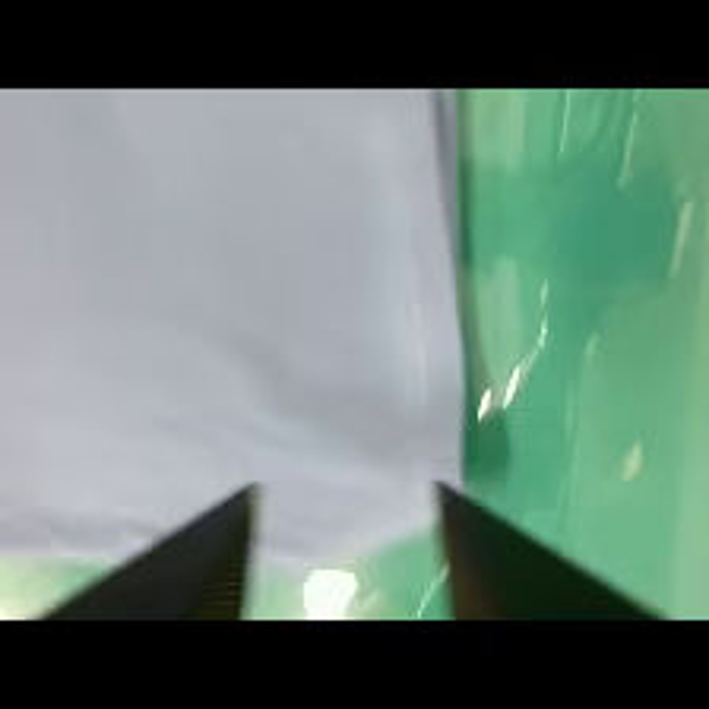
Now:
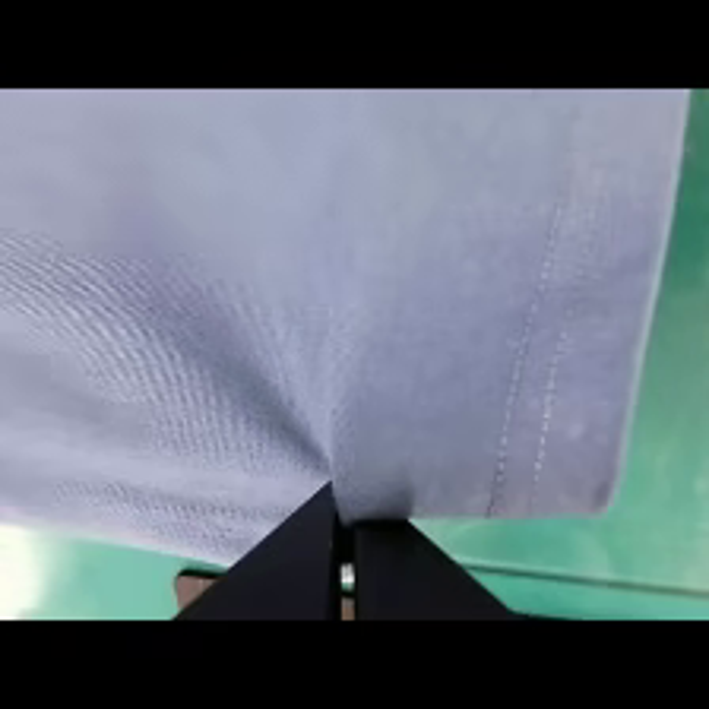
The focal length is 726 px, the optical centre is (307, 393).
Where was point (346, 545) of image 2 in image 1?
on the gripper
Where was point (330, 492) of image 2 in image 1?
on the gripper
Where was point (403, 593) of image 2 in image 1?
on the gripper
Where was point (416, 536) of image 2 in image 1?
on the gripper
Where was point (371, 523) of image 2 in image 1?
on the gripper
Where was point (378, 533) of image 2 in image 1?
on the gripper
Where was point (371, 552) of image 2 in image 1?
on the gripper
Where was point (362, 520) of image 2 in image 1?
on the gripper
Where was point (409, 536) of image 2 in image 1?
on the gripper
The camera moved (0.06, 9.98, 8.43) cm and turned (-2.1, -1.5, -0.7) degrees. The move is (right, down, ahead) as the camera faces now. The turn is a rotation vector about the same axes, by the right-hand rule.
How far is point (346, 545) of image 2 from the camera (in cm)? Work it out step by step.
Match in image 1: it moves with the camera, so can't triangulate
Depth by eye ≈ 15.6 cm
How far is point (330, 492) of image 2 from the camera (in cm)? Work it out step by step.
Match in image 1: it moves with the camera, so can't triangulate
Depth by eye ≈ 15.7 cm
